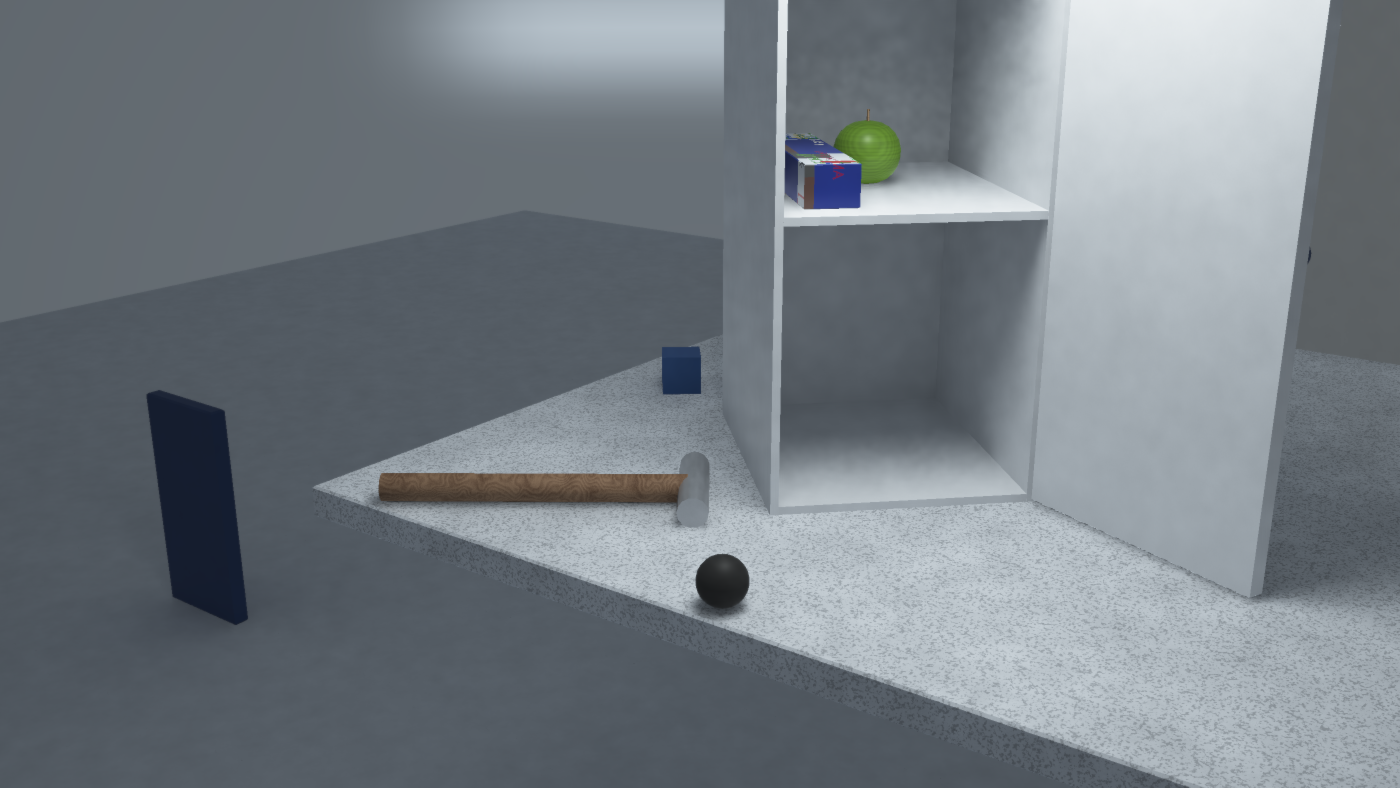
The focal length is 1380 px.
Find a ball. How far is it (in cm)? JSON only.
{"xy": [722, 581], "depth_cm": 99.1}
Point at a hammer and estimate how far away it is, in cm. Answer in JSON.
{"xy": [562, 488], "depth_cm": 119.1}
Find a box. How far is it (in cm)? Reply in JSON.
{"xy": [820, 174], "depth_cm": 112.5}
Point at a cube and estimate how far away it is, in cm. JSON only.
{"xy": [681, 370], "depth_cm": 148.8}
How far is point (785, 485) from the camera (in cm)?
122.4
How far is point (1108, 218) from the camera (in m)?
1.08
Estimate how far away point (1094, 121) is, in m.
1.07
